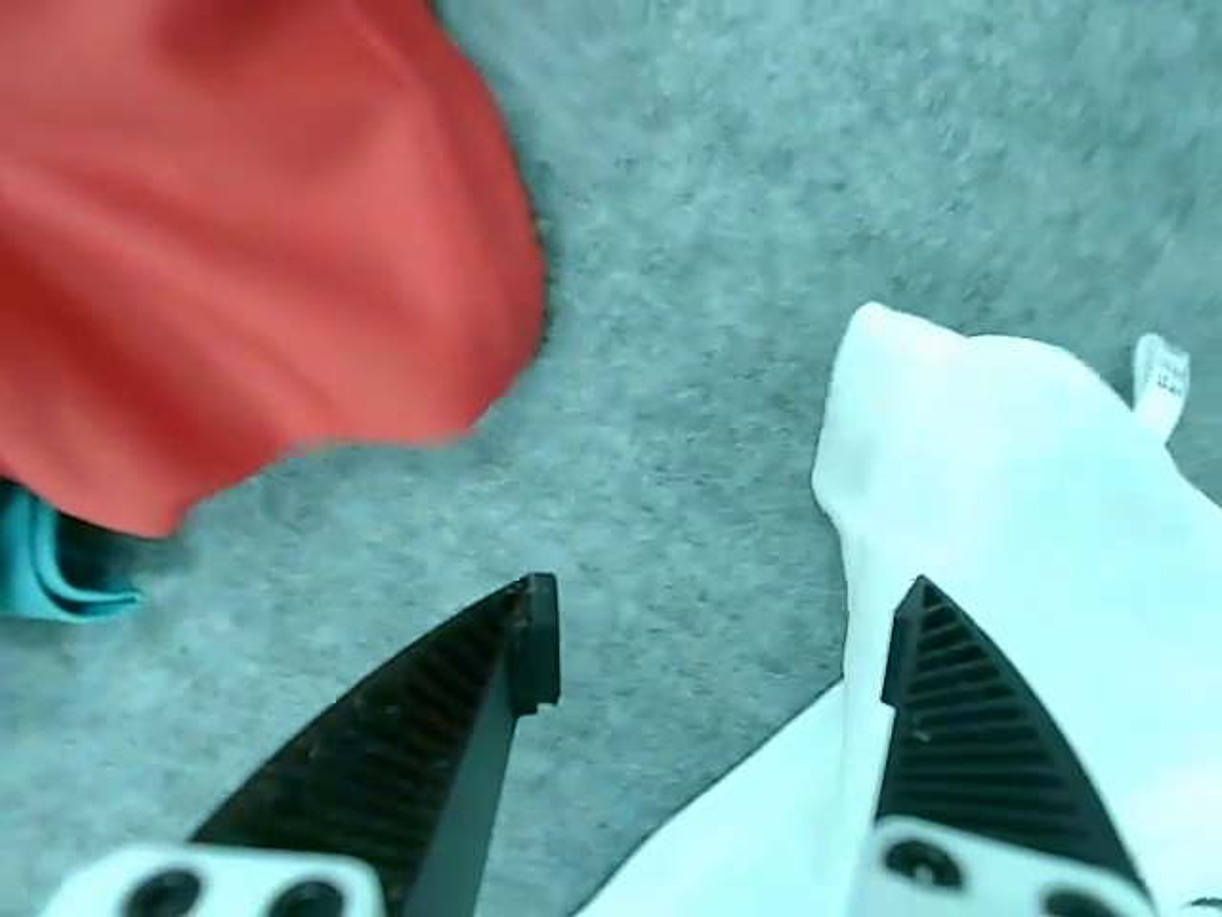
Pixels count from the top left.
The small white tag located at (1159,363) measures 1 centimetre across.
